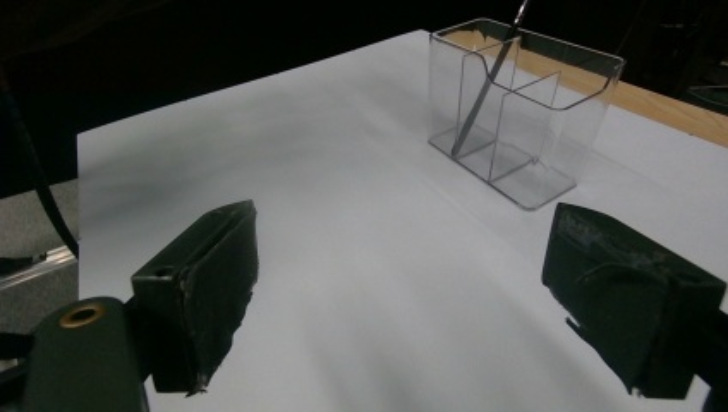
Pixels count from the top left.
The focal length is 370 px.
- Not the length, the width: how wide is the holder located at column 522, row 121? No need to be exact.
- The estimated width of the holder located at column 522, row 121 is 0.14 m.
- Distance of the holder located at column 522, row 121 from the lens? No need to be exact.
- Seen from the camera, the holder located at column 522, row 121 lies at a depth of 0.25 m.
